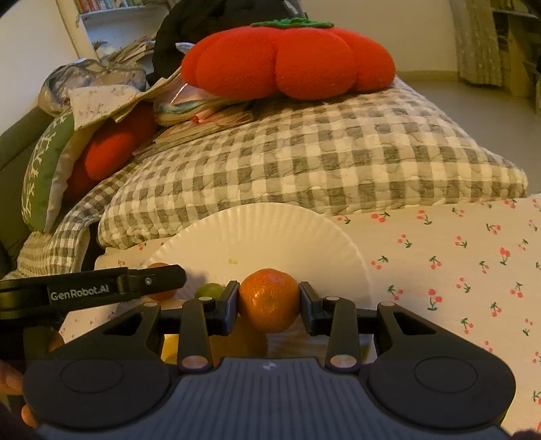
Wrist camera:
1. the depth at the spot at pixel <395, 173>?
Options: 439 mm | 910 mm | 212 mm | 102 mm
212 mm
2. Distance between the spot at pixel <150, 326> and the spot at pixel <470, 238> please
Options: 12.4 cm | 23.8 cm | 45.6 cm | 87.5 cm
23.8 cm
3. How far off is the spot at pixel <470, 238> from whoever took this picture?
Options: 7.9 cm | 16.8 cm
16.8 cm
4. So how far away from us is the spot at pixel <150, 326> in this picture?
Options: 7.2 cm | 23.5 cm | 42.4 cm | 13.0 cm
7.2 cm
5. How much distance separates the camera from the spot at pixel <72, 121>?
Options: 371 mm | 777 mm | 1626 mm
371 mm
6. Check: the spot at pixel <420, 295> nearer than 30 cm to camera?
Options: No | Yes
Yes
